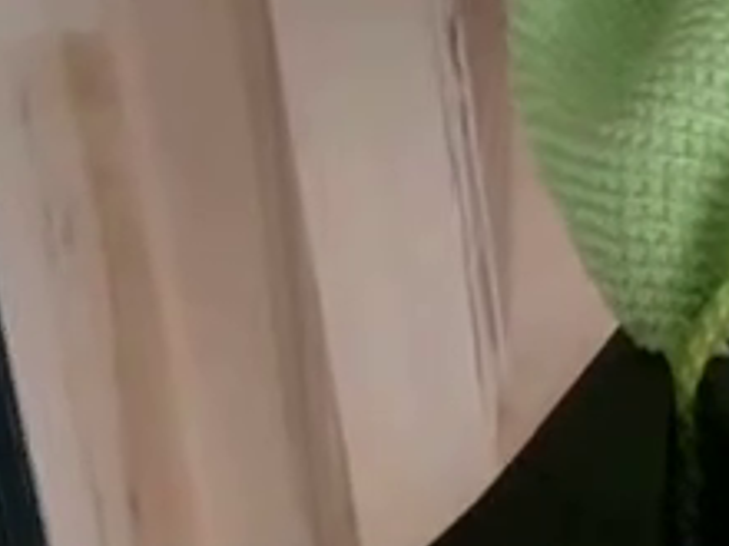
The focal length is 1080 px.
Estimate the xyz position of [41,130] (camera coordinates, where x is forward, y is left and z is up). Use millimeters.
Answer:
(275, 75, 35)

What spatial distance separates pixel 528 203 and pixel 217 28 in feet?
0.264

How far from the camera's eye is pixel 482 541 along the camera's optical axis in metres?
0.064

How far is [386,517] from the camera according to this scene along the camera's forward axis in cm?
25.7

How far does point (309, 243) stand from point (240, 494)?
0.227 ft

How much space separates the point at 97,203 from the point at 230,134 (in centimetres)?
4.3

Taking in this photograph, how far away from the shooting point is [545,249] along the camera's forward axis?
220 mm

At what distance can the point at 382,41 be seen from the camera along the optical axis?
22.5cm

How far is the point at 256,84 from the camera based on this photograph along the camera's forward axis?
0.242 metres

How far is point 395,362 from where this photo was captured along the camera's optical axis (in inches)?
9.62

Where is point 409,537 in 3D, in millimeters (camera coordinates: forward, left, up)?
(255, -12, -61)

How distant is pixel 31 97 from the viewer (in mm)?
273

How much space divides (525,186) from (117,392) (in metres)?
0.123

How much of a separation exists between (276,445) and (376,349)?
0.038 meters

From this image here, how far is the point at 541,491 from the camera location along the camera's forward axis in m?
0.070

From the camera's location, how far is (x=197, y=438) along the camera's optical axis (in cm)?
27.7

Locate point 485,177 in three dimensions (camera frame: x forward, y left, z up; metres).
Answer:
(0.221, -0.026, 0.020)

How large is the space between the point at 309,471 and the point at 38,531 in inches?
3.63
